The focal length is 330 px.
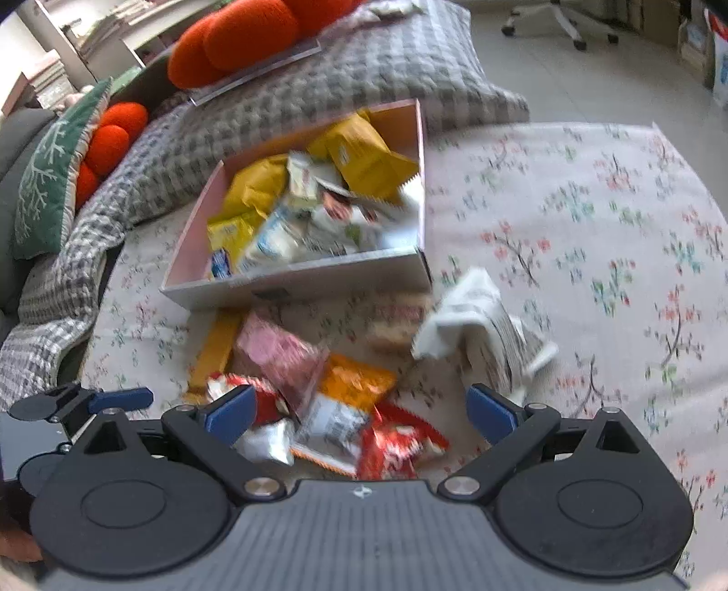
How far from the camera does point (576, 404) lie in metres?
0.170

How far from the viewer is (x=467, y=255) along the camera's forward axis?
0.807 ft

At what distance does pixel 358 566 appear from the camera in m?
0.038

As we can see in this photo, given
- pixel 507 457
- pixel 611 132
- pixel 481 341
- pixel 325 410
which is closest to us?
pixel 507 457

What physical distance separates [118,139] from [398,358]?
0.746 metres

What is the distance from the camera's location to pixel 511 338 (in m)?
0.171

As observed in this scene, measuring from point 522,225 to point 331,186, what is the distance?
6.07 inches

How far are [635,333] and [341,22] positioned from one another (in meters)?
0.617

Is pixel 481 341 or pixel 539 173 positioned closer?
pixel 481 341

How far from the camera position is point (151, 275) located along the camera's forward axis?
0.389m

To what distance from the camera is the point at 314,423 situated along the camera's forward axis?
0.207 metres

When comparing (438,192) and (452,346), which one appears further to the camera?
(438,192)

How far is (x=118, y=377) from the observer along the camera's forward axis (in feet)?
1.073

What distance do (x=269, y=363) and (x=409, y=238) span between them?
145 mm

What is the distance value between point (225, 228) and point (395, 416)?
228 mm

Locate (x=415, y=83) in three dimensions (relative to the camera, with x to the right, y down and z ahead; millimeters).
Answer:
(60, -242, 302)

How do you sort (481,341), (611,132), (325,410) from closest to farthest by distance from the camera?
(481,341)
(325,410)
(611,132)

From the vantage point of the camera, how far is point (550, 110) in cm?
77.4

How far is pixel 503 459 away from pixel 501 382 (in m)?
0.111

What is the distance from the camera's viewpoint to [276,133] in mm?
359

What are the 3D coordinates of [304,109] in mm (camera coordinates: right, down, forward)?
(-65, -233, 343)

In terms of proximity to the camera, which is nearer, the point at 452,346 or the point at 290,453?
the point at 452,346

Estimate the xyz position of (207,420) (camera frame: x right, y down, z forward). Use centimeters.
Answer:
(-4.5, 3.3, 8.9)
